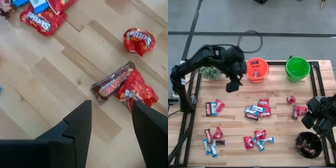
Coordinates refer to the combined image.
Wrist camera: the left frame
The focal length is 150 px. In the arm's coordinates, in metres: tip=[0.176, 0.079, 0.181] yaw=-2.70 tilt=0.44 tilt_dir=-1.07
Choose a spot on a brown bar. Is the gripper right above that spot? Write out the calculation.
Brown bar: pixel (111, 84)
Spot straight below the gripper: (109, 99)
Error right in the picture ≈ 0.005 m
Error up in the picture ≈ 0.029 m
Picture right, in the arm's axes = (cos(yaw), sin(yaw)) = (cos(-2.70), sin(-2.70)) = (-0.904, -0.427)
Picture up, in the arm's axes = (-sin(yaw), cos(yaw)) = (0.427, -0.904)
Move = error right × picture right + error up × picture up = 0.005 × (-0.904, -0.427) + 0.029 × (0.427, -0.904) = (0.008, -0.028) m
Goal = tip + move = (0.176, 0.079) + (0.008, -0.028) = (0.184, 0.051) m
Length of the move = √(0.008² + (-0.028)²) = 0.029 m
Lined up (within 0.02 m)? 0.029 ≥ 0.02, so no
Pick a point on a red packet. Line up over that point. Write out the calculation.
Red packet: pixel (137, 91)
Spot straight below the gripper: (109, 99)
Error right in the picture ≈ 0.052 m
Error up in the picture ≈ 0.014 m
Picture right, in the arm's axes = (cos(yaw), sin(yaw)) = (cos(-2.70), sin(-2.70)) = (-0.904, -0.427)
Picture up, in the arm's axes = (-sin(yaw), cos(yaw)) = (0.427, -0.904)
Move = error right × picture right + error up × picture up = 0.052 × (-0.904, -0.427) + 0.014 × (0.427, -0.904) = (-0.041, -0.035) m
Goal = tip + move = (0.176, 0.079) + (-0.041, -0.035) = (0.135, 0.044) m
Length of the move = √((-0.041)² + (-0.035)²) = 0.054 m
Lined up before moving (within 0.02 m)? 0.054 ≥ 0.02, so no
